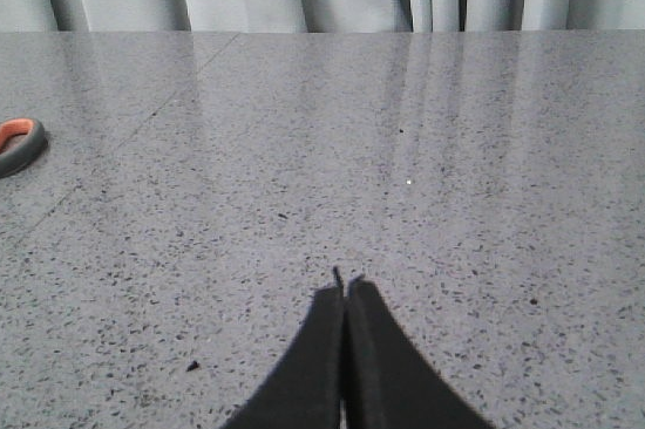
need to line the fingers up with the scissors at [17, 142], which way, left or right? Reply in plain English.

Confirmed: left.

how far do I still have to push forward to be even with the scissors at [17, 142]
Reply in plain English.

26.8 cm ahead.

